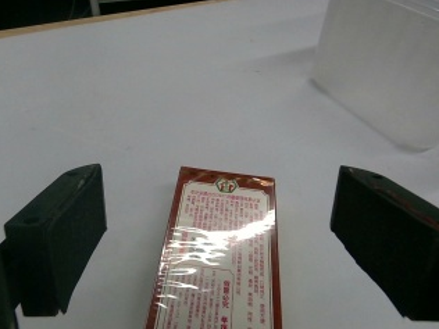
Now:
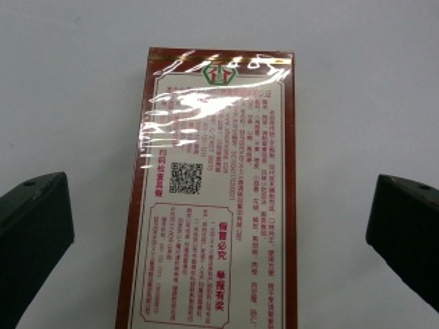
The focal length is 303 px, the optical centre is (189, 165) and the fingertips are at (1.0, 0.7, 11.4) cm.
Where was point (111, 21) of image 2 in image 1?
[153, 151]
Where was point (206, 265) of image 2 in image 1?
[213, 311]
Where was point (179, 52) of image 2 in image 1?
[200, 170]
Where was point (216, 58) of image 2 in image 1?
[224, 176]
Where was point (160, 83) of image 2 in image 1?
[186, 188]
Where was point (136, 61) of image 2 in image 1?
[167, 177]
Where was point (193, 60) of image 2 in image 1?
[209, 176]
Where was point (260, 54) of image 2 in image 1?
[253, 177]
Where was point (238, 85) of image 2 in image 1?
[238, 193]
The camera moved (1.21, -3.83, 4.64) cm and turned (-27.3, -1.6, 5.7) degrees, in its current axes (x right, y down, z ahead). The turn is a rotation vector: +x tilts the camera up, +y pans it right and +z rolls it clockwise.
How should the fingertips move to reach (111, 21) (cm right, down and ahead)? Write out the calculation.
Same point in image 1: (153, 151)
Lens distortion: small
With the camera's turn undone = (153, 151) rotated by (27.3, 1.6, -5.7) degrees = (148, -5)
Shift in x = 148 - 111 = 37 px
Pixels from centre = 148 - 189 = -41 px
Depth = (focal length × move right - pixels from centre × move ahead) / shift = (303 × 1.21 - (-41) × 4.64) / 37 = (366.63 - (-190.24)) / 37 = 556.87 / 37 = 15.1 cm
Right of the camera = (x - centre x) × depth / focal length = (111 - 189) × 15.1 / 303 = -3.9 cm
Down from the camera = (y - centre y) × depth / focal length = (21 - 165) × 15.1 / 303 = -7.2 cm
Offset = (right, down, depth) - fingertips = (-3.9, -7.2, 15.1) - (1.0, 0.7, 11.4) = (-4.9, -7.9, 3.7) cm
Is that point where the fingertips would close? no
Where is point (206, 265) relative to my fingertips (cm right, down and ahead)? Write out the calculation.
Same point in image 1: (213, 311)
Lens distortion: small
With the camera's turn undone = (213, 311) rotated by (27.3, 1.6, -5.7) degrees = (225, 154)
Shift in y = 154 - 265 = -111 px
Pixels from centre = 154 - 165 = -11 px
Depth = (focal length × move down - pixels from centre × move ahead) / shift = (303 × (-3.83) - (-11) × 4.64) / (-111) = (-1160.49 - (-51.04)) / (-111) = -1109.45 / (-111) = 10.0 cm
Right of the camera = (x - centre x) × depth / focal length = (206 - 189) × 10.0 / 303 = 0.6 cm
Down from the camera = (y - centre y) × depth / focal length = (265 - 165) × 10.0 / 303 = 3.3 cm
Offset = (right, down, depth) - fingertips = (0.6, 3.3, 10.0) - (1.0, 0.7, 11.4) = (-0.4, 2.6, -1.4) cm
Is that point where the fingertips would close? no
